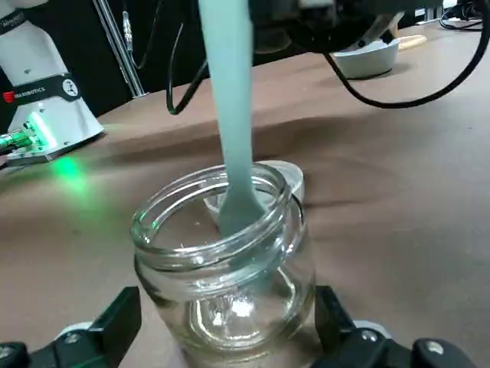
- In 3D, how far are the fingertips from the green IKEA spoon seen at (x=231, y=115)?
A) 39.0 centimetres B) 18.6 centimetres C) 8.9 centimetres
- C) 8.9 centimetres
